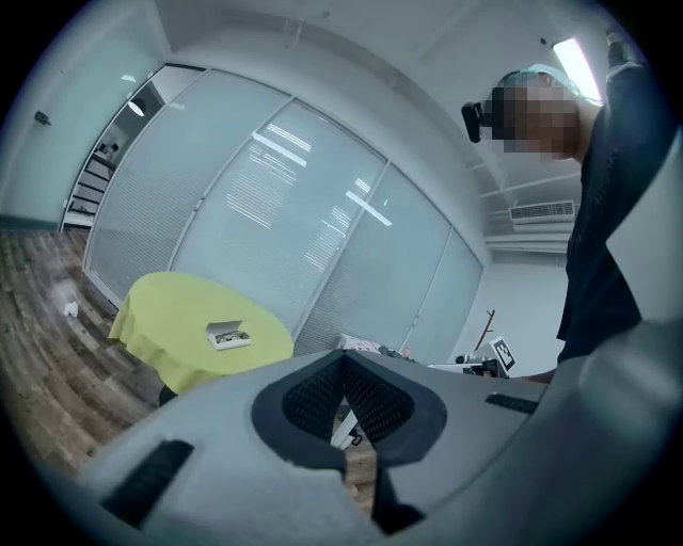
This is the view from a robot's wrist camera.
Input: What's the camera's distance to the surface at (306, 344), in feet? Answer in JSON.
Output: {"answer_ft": 4.0}
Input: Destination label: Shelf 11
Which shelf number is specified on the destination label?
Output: Shelf 11
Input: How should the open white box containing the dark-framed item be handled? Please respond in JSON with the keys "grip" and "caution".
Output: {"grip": "Hold the box gently by its outer sides and keep it level.", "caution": "Avoid pressing on the contents or tipping them out."}
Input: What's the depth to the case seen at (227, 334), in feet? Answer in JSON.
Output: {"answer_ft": 1.6}
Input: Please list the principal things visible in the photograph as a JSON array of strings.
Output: ["person", "round table with a yellow-green cloth", "open white box", "frosted glass partition", "wood-look floor", "ceiling light", "air vent", "gripper"]
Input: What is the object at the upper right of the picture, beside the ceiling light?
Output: It is a person in a dark top with a black device mounted at the forehead.
